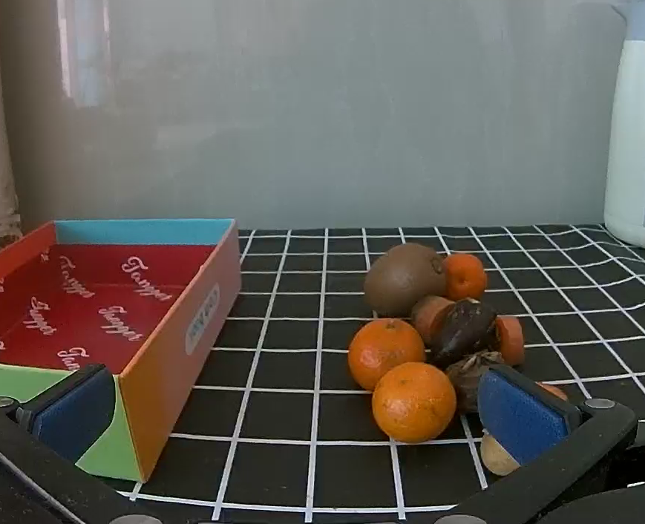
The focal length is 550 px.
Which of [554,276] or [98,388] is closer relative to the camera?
[98,388]

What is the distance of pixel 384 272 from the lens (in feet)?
1.236

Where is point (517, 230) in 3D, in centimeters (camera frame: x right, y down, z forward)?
(21.3, -3.3, 58.0)

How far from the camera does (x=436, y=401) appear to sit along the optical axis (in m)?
0.248

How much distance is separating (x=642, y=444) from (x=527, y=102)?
0.571 metres

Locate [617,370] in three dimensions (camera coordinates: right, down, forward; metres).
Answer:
(0.185, 0.070, 0.310)

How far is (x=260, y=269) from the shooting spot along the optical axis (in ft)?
1.630

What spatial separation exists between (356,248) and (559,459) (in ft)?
1.542

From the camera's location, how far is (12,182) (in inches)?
23.83

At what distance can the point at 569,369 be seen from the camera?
317mm

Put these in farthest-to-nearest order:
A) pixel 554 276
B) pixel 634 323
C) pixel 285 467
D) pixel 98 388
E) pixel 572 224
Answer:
pixel 572 224, pixel 554 276, pixel 634 323, pixel 285 467, pixel 98 388

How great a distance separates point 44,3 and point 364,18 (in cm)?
39.5

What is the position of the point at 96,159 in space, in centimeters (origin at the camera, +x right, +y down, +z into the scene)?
(-27.5, -12.4, 63.2)

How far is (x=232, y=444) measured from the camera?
26.3 centimetres

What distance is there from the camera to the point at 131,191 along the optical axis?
642 mm

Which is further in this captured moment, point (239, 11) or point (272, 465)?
point (239, 11)

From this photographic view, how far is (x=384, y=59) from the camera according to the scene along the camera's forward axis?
579mm

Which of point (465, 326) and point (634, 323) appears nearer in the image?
point (465, 326)

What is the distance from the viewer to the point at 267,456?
25.4cm

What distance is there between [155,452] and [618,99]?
1.744 feet

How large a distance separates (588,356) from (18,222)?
634 millimetres

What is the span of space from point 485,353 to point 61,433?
0.790ft

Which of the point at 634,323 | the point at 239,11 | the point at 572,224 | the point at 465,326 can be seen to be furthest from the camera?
the point at 572,224
